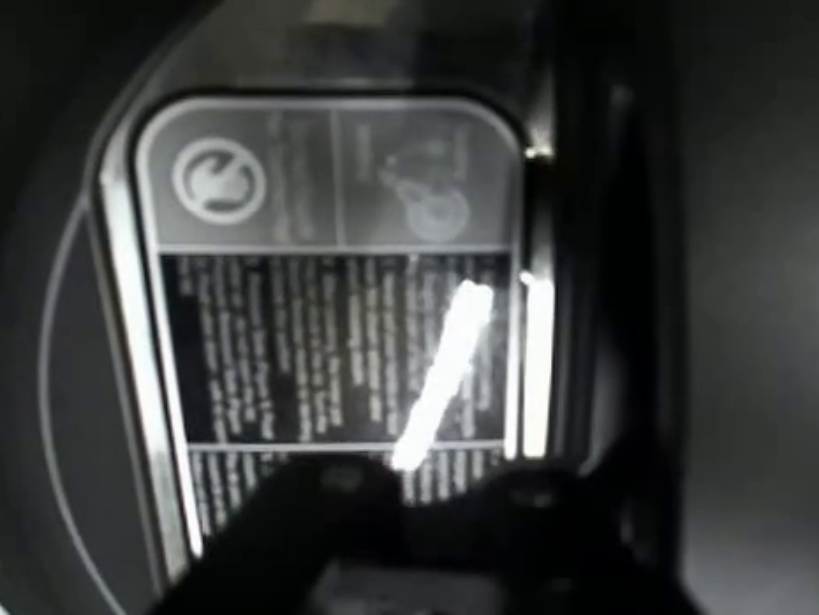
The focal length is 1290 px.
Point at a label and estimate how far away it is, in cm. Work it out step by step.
Location: (326, 207)
Edge pixels: (157, 327), (518, 277)
Size in the image = √((518 − 157)² + (327 − 277)²) = 364 px
True size ≈ 4.6 cm
Depth = focal length × true size ÷ size in the image = 1290 × 4.6 ÷ 364 = 16.3 cm
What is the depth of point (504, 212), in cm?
15.6
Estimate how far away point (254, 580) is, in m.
0.109
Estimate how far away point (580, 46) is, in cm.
14.1
